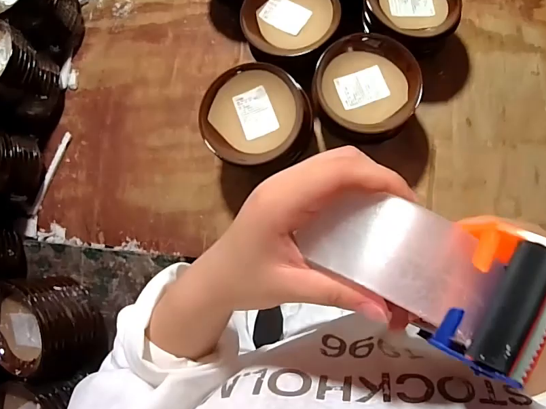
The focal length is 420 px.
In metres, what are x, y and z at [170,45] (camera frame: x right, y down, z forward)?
(-0.194, -0.293, 0.720)

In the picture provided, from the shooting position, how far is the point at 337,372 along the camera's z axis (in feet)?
0.834

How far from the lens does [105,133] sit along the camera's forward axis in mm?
724

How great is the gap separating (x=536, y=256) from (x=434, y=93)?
0.557 meters

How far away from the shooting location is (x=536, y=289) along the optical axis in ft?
0.444

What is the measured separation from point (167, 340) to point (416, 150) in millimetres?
507

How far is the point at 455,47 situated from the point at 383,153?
233 mm

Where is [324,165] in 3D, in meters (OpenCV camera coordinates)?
(0.024, -0.018, 0.192)

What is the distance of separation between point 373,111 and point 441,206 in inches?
7.69

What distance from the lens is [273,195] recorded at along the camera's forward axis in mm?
197

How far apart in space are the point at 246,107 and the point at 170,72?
217 mm

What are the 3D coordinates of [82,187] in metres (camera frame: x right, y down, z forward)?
(-0.356, -0.031, 0.723)

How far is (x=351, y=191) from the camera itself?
0.190 m

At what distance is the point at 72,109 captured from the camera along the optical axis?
2.418ft

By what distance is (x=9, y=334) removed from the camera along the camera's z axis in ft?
1.749

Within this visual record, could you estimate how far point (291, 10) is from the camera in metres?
0.585

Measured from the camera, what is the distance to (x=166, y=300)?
26.1cm
